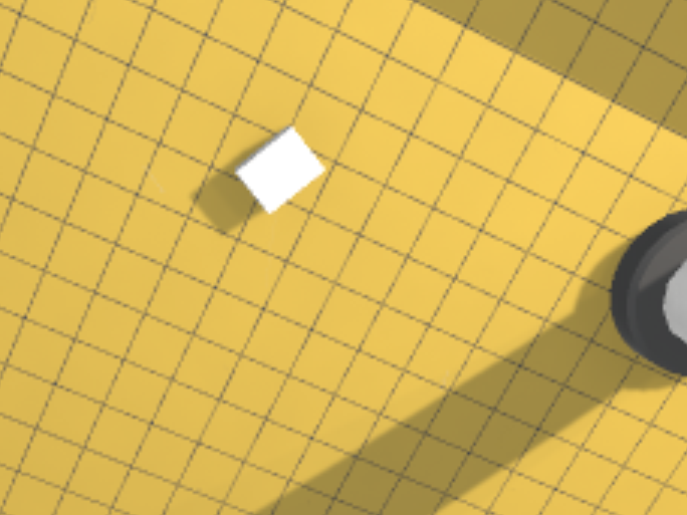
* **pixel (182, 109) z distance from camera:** 15.1 in
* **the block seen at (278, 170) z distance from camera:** 14.9 in
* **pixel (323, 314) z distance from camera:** 16.5 in
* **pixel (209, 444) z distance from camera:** 16.7 in
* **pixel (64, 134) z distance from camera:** 14.7 in
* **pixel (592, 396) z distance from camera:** 18.0 in
